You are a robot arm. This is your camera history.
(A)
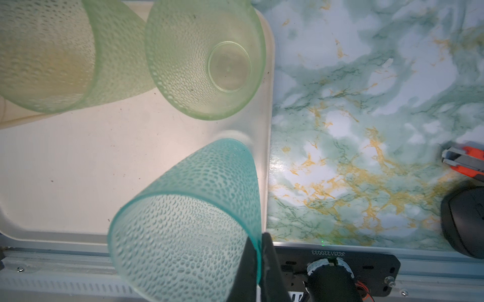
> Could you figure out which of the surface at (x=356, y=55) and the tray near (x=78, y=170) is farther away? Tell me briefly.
The tray near (x=78, y=170) is further away.
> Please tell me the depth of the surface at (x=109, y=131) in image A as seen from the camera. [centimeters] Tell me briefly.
Maybe 19.9cm.
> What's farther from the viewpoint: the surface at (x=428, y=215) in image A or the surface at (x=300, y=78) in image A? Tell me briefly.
The surface at (x=428, y=215) in image A is more distant.
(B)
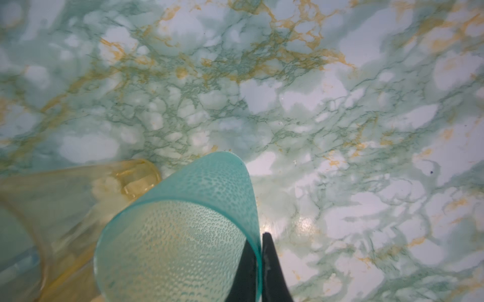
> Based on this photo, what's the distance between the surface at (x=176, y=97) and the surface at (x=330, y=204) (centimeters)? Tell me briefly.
approx 24.8cm
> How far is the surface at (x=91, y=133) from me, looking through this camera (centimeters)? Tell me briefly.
The depth is 23.0cm.
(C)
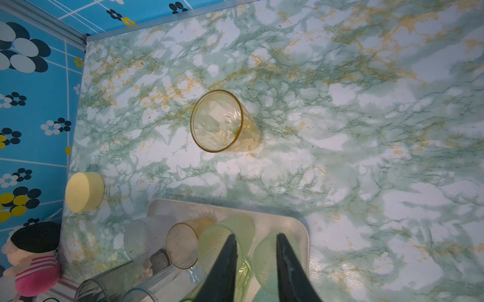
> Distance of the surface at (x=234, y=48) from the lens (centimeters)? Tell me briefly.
Close to 39.9cm.
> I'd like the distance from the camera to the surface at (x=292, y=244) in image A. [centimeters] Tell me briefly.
I'd estimate 24.4cm.
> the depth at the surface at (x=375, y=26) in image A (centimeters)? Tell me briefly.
16.4cm.
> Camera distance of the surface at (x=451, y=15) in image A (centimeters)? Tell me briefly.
It's 16.0cm away.
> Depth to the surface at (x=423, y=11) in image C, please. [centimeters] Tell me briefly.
Somewhere near 29.2cm.
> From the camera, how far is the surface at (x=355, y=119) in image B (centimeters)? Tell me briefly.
The camera is 22.0cm from the surface at (x=355, y=119) in image B.
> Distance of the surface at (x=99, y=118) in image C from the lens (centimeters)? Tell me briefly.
It's 52.3cm away.
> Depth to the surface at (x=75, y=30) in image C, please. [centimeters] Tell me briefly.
That's 59.0cm.
